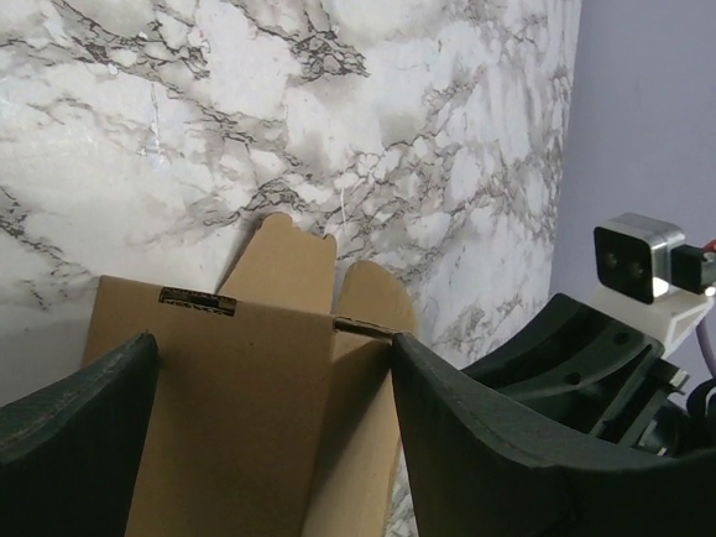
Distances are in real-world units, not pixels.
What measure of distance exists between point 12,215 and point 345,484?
0.118 meters

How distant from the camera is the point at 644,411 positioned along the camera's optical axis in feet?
0.933

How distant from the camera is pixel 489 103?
480 millimetres

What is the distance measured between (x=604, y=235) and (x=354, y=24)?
0.607ft

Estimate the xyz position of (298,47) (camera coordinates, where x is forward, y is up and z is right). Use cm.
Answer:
(24.4, 10.1, -2.8)

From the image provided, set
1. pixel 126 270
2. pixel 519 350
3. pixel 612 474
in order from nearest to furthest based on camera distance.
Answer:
pixel 612 474 < pixel 126 270 < pixel 519 350

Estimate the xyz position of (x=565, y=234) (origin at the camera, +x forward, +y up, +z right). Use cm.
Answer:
(80.2, 4.8, 29.4)

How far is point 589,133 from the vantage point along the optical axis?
0.779m

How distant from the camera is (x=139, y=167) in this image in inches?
6.92

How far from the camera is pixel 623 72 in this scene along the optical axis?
0.756m

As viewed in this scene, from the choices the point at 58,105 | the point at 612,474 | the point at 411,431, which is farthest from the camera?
the point at 58,105

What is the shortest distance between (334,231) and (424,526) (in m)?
0.190

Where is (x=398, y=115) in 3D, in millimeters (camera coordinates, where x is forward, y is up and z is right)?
(336, 94, 24)

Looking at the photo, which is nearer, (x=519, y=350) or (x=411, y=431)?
(x=411, y=431)

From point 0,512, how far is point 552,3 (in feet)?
2.273

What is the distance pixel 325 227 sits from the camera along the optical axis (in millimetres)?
280

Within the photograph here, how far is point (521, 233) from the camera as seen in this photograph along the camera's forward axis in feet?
2.036

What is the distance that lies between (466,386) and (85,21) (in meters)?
0.150

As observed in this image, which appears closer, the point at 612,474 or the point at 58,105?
the point at 612,474

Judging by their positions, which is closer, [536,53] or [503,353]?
[503,353]

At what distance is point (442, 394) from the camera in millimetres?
101

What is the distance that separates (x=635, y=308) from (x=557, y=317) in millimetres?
42

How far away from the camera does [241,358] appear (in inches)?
5.44
